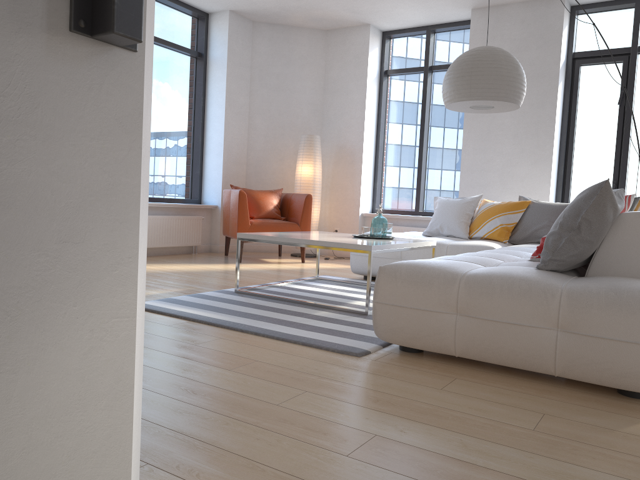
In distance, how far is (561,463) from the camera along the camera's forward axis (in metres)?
1.54

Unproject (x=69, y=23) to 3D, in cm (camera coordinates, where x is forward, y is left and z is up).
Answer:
(80, 36, 31)

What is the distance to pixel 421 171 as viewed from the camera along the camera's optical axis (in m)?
7.08

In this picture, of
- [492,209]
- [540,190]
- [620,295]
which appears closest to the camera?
[620,295]

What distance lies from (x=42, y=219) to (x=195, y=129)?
6542mm

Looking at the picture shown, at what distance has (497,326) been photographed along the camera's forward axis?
232 cm

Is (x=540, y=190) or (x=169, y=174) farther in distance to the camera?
(x=169, y=174)

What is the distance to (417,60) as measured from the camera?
7201 mm

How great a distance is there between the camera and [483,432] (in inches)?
67.8

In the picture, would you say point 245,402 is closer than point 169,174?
Yes

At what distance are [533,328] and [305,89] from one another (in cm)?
576

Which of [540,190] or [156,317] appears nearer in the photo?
[156,317]

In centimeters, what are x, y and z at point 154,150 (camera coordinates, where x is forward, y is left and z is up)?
(659, 197, 106)

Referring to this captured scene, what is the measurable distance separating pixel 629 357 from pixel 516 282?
0.49 metres

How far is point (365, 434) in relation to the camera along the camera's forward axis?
5.47ft

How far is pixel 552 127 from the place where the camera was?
19.4 feet

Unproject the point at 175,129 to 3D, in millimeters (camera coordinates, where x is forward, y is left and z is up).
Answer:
(6840, 1778, 1369)

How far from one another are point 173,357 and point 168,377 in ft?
0.90

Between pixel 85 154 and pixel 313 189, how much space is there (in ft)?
20.2

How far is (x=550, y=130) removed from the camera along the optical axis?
5914mm

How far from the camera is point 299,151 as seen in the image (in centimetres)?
704

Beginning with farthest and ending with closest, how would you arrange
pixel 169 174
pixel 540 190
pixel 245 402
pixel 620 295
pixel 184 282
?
pixel 169 174
pixel 540 190
pixel 184 282
pixel 620 295
pixel 245 402

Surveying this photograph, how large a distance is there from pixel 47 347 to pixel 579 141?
21.1 feet
